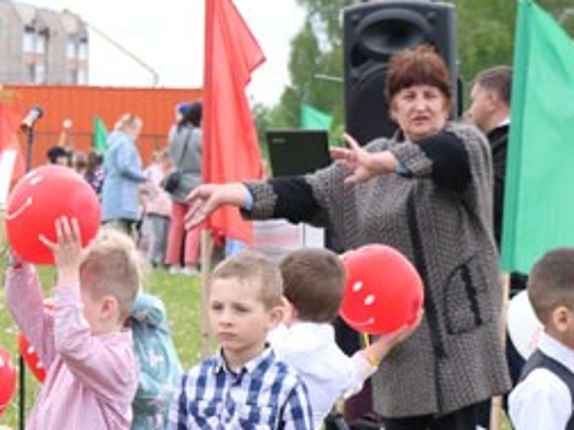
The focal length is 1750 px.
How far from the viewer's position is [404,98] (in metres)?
7.17

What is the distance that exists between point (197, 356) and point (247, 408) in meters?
9.62

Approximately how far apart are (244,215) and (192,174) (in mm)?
13637

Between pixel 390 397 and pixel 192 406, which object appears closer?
pixel 192 406

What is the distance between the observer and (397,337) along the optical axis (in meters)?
6.00

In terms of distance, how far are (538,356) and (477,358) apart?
2.83 meters

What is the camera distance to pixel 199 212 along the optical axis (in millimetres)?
6096

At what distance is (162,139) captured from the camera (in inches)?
1991

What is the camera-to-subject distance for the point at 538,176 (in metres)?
8.71

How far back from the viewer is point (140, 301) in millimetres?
5321

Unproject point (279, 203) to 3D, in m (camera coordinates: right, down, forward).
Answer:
(-0.03, -0.04, 6.91)

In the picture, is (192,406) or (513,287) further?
(513,287)

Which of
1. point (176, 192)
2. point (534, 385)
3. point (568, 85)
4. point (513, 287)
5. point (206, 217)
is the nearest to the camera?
point (534, 385)

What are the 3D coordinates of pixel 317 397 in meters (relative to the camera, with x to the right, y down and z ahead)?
(0.10, 0.61, 5.86)

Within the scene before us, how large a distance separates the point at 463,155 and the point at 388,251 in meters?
1.13

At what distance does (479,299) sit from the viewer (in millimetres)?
7493

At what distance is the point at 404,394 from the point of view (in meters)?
7.36

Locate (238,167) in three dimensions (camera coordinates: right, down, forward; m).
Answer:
(-0.24, -0.24, 8.67)

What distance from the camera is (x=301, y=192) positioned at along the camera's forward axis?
23.3ft

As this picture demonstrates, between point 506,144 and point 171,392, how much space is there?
13.4ft

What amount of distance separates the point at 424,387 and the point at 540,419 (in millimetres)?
2872

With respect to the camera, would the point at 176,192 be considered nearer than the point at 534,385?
No

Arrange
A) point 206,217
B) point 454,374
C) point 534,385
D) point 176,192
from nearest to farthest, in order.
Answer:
point 534,385, point 206,217, point 454,374, point 176,192
